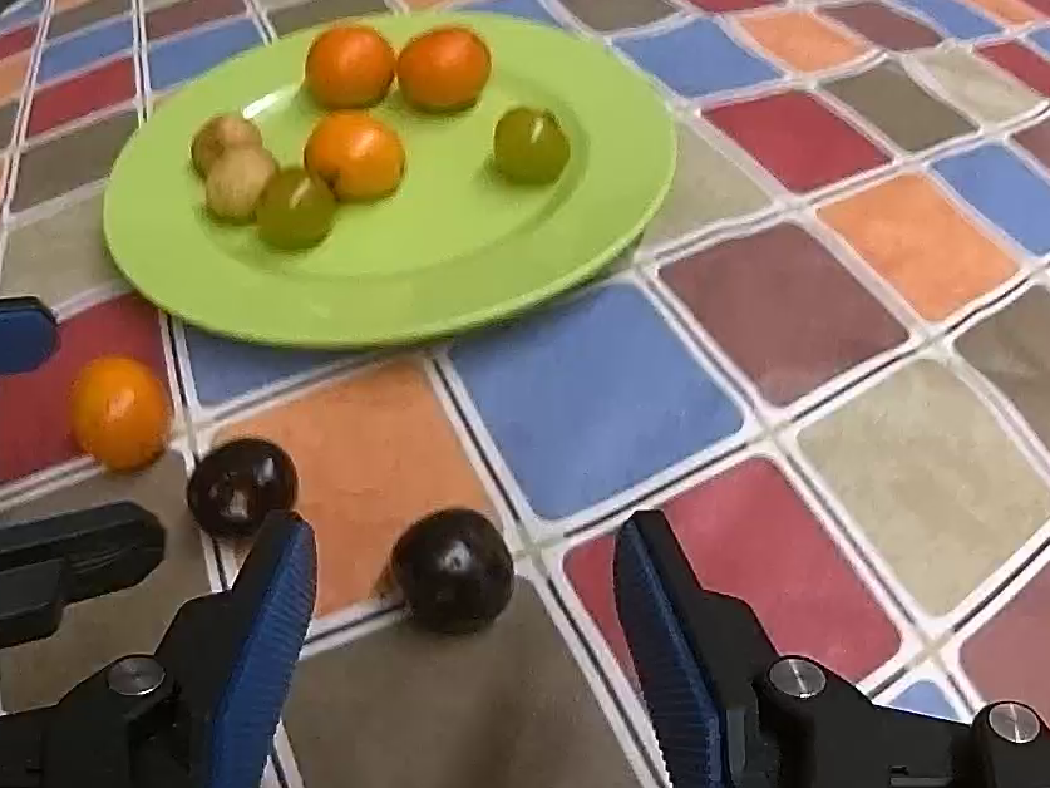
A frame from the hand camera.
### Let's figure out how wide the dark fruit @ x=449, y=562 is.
About 26mm.

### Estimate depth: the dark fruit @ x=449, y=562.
About 163mm.

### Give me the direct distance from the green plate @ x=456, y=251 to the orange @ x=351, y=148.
About 54mm.

